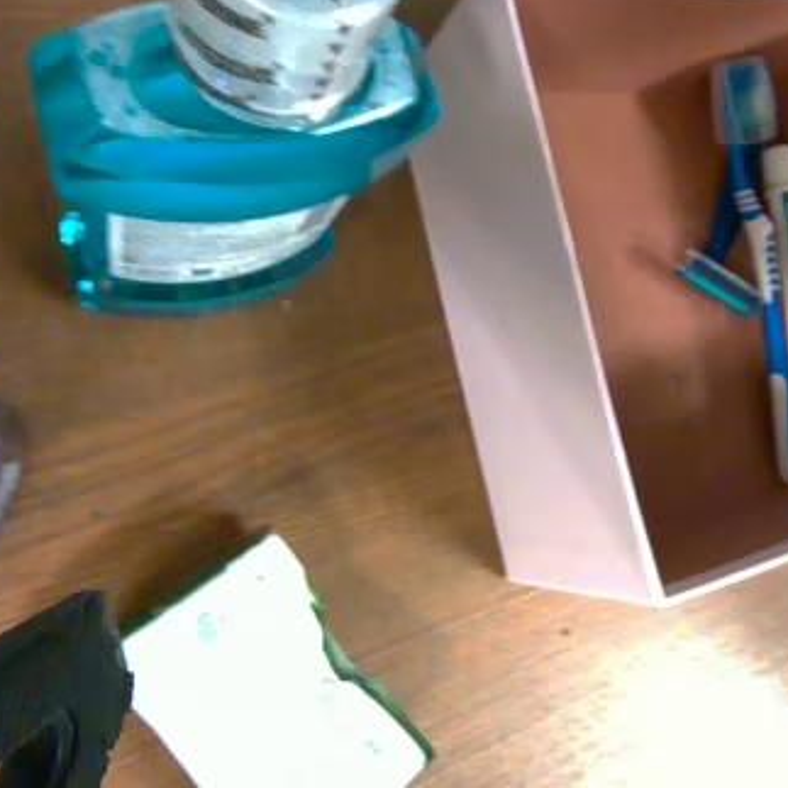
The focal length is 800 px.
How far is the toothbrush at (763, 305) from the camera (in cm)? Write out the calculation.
Real span ≈ 18.6 cm
Edge pixels: (739, 59), (781, 479)
Span in the image = √((781 - 739)² + (479 - 59)²) = 422 px
Depth = focal length × real span / span in the image = 800 × 18.6 / 422 = 35.3 cm
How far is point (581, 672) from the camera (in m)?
0.29
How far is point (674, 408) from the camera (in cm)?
33.7
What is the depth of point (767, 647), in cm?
33.4
